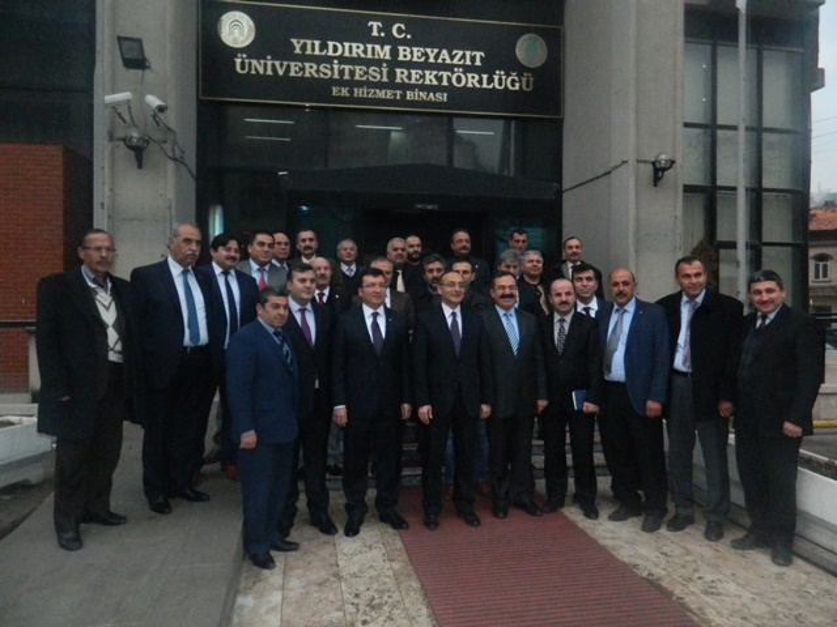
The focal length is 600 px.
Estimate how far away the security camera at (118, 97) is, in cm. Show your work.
Edges: (103, 101), (133, 96)
True span ≈ 29.2 cm
Apparent span = √((133 − 103)² + (101 − 96)²) = 30 px
Distance = focal length × true span / apparent span = 600 × 29.2 / 30 = 584.0 cm
